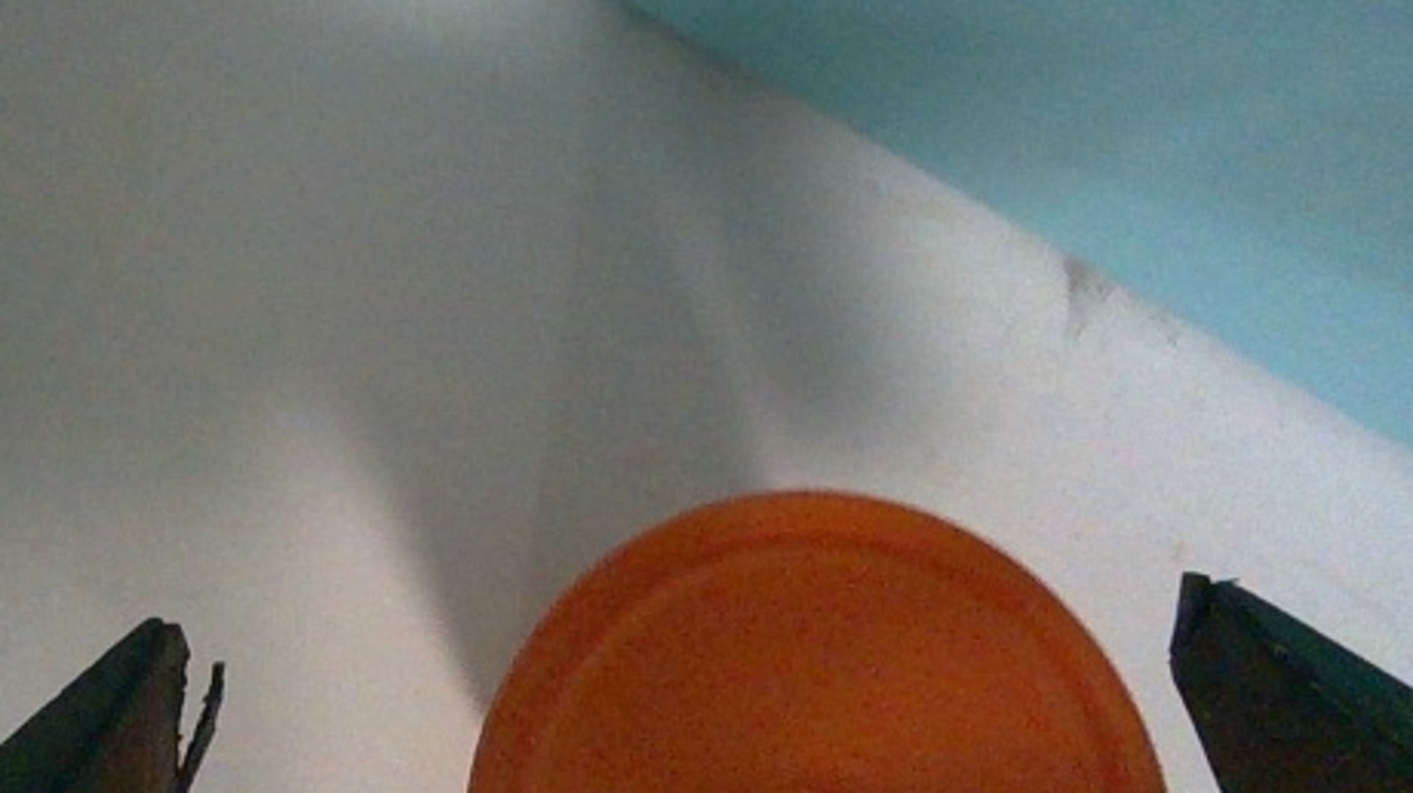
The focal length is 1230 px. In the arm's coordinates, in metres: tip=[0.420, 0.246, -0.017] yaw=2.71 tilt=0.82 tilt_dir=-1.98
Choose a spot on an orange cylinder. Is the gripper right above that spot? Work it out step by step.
Orange cylinder: pixel (821, 788)
Where the gripper would land: (628, 630)
Error right in the image ≈ 0.012 m
Error up in the image ≈ -0.012 m
Image right, in the arm's axes = (cos(yaw), sin(yaw)) = (cos(2.71), sin(2.71)) = (-0.908, 0.418)
Image up, in the arm's axes = (-sin(yaw), cos(yaw)) = (-0.418, -0.908)
Move = error right · image right + error up · image up = 0.012 · (-0.908, 0.418) + (-0.012) · (-0.418, -0.908) = (-0.006, 0.016) m
Target = tip + move = (0.420, 0.246) + (-0.006, 0.016) = (0.414, 0.262) m
Length of the move = √((-0.006)² + 0.016²) = 0.017 m
Lined up (within 0.02 m)? 0.017 < 0.02, so yes
